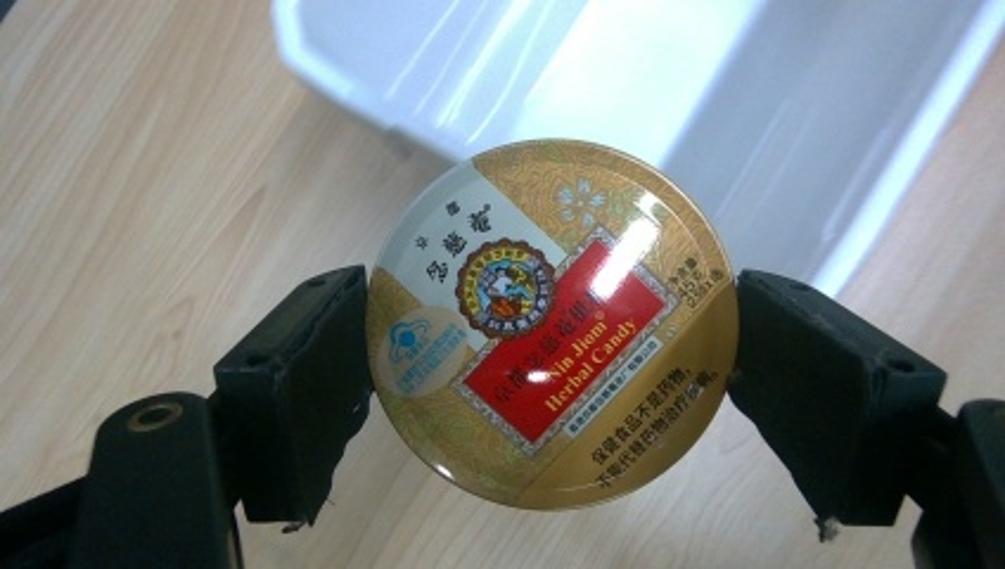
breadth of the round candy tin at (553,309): 6.5 cm.
